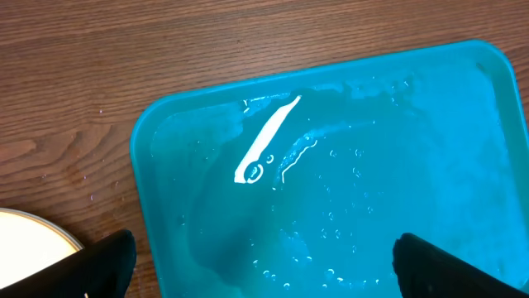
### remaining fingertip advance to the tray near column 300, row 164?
Around 16.7cm.

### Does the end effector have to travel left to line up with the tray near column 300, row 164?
No.

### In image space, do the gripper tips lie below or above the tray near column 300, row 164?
Below.

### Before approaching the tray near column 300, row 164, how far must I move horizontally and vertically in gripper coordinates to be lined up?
Right 3.5cm / down 6.0cm.

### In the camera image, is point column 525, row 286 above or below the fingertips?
Below.

